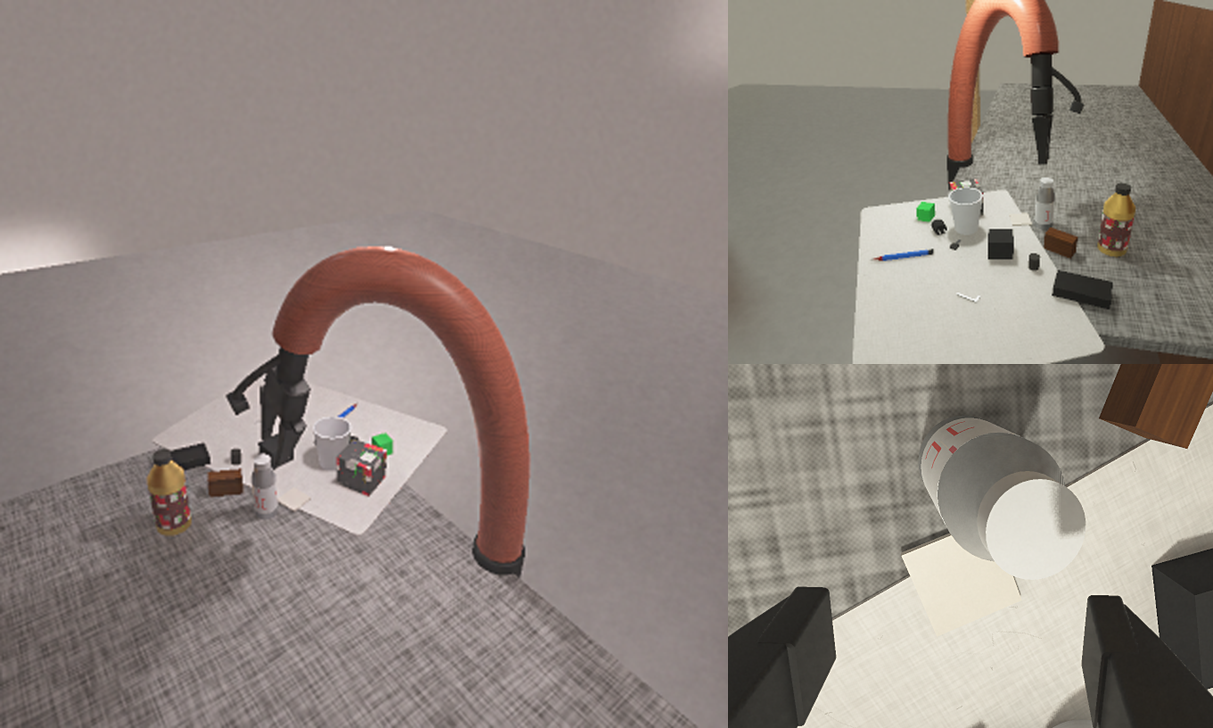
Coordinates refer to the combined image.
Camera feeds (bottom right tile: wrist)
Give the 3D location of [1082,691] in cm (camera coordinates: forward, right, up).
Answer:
(33.0, 6.5, -8.4)

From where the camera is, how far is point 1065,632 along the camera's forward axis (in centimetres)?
31.6

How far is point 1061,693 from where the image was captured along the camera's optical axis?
32.8 centimetres

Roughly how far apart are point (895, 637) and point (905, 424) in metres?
0.108

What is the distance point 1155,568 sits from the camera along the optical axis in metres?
0.309

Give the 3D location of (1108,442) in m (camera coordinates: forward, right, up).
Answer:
(0.291, 0.071, 0.054)

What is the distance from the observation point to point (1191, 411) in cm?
24.9

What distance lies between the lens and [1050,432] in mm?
284

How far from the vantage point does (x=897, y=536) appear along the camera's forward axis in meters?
0.286

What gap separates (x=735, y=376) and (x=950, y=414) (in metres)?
0.094

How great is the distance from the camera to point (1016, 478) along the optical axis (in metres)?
0.164

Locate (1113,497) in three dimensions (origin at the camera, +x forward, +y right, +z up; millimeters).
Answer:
(298, 75, 25)

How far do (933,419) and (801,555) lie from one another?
0.299 feet

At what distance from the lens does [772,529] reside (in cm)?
27.5

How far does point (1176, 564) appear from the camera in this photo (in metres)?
0.308
